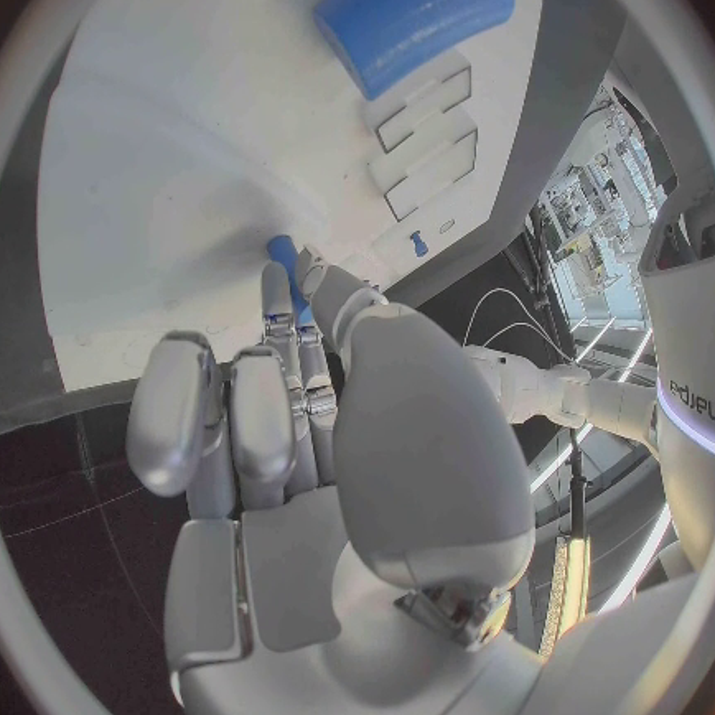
Question: Checking: how far is the surface at (496, 177) from my camera right now in mm?
Answer: 184

Question: In three-dimensional space, how far apart are the surface at (341, 157) and the small blue peg at (284, 261) in mm?
Answer: 58

Question: Find the depth of the surface at (541, 285). I need it in mm.
Answer: 588

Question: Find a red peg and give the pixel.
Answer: not in the image

